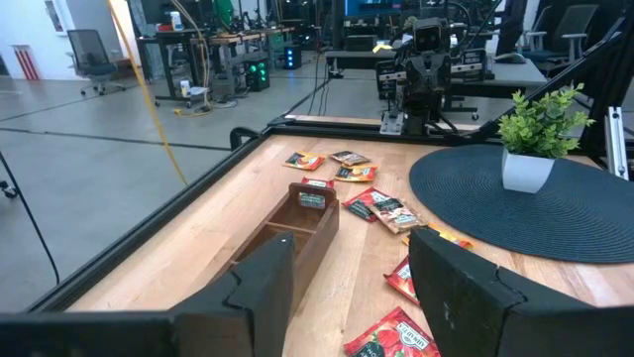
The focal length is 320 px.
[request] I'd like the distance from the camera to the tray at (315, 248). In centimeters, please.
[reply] 38.0 cm from the camera.
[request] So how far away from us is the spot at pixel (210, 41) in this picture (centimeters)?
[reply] Its depth is about 376.8 cm.
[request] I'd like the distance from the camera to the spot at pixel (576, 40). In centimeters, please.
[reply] I'd say 371.6 cm.
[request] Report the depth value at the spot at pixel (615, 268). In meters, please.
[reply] It's roughly 0.382 m from the lens.
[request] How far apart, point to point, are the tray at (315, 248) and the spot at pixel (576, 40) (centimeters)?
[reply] roughly 481.6 cm
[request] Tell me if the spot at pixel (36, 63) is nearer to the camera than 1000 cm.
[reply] yes
